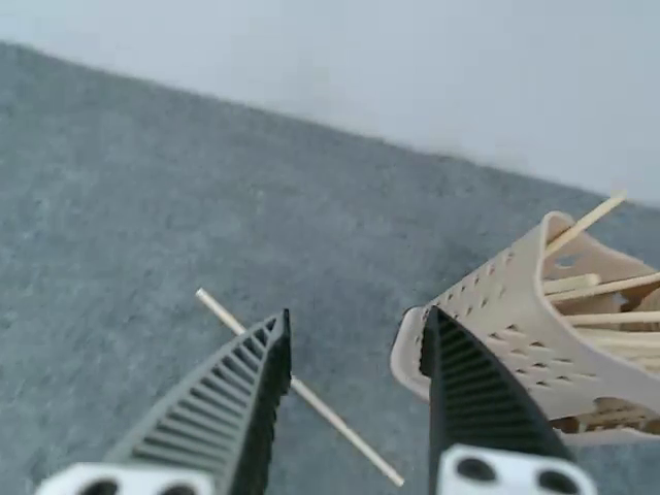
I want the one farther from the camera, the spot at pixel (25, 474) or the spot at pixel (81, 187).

spot at pixel (81, 187)

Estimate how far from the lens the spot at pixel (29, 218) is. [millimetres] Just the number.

315

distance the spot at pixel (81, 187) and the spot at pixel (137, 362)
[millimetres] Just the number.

138

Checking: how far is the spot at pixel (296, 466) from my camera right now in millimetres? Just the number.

304

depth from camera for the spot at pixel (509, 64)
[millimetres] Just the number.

424

